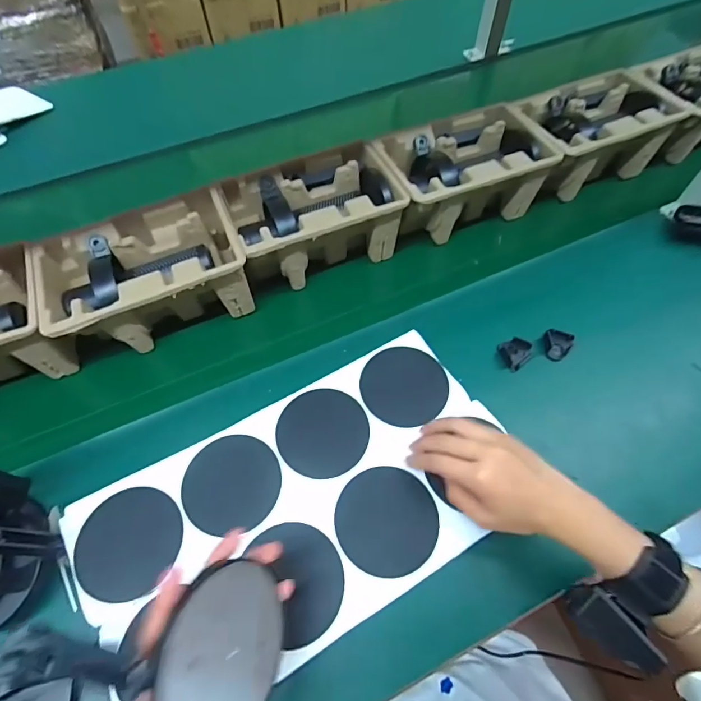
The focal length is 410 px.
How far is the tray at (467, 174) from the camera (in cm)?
60.8
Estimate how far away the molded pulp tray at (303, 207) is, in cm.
56.5
